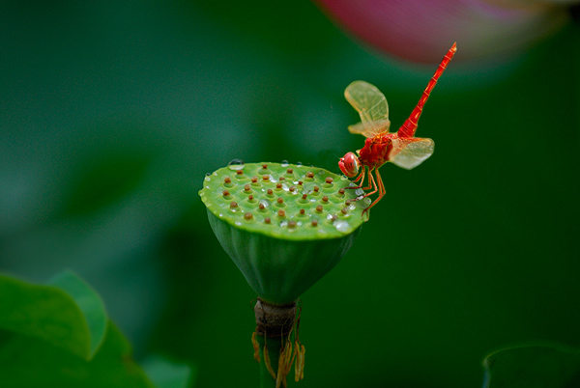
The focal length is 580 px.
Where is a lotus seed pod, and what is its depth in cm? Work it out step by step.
Pixel: (282, 224)
Endpoints: (201, 197), (350, 245)
Apparent span = √((350 - 201)² + (245 - 197)²) = 157 px
Real span ≈ 6.6 cm
Depth = focal length × real span / apparent span = 580 × 6.6 / 157 = 24.4 cm
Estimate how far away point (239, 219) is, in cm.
23.6
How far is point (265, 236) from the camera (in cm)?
23.0
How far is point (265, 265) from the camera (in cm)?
23.8
